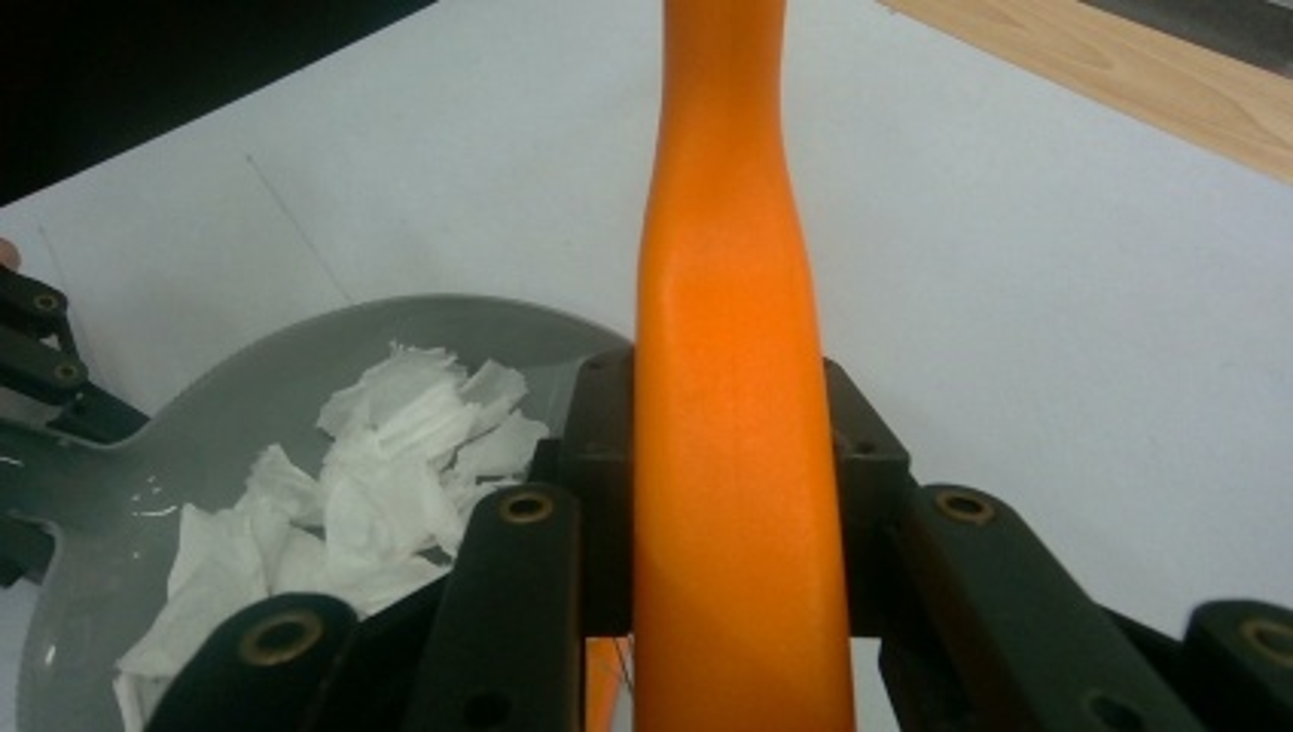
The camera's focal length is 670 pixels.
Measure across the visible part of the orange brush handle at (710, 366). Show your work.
Real size: about 2.3 cm
Edges: (635, 366), (821, 366)
Size in pixels = 821 - 635 = 186 px
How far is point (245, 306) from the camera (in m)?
0.265
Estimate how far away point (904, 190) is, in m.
0.265
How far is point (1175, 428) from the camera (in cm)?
20.3
